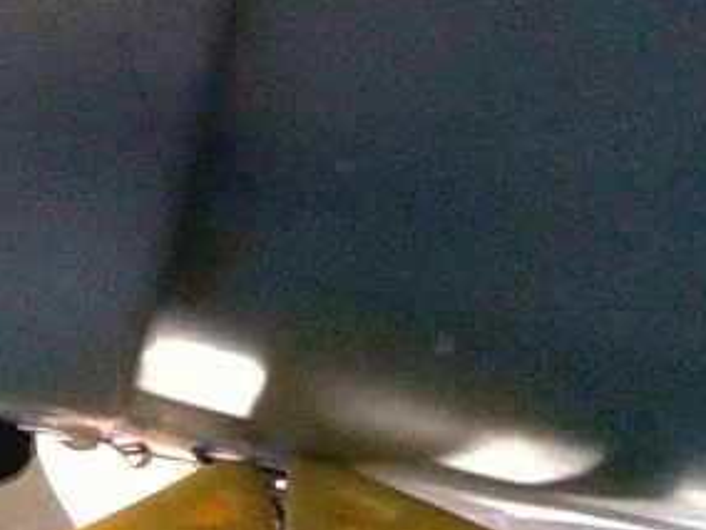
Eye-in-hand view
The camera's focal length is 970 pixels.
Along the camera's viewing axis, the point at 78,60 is 5.9 centimeters out.
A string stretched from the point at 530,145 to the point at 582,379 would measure 1.6 centimeters.
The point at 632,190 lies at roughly 6.5 centimeters from the camera.
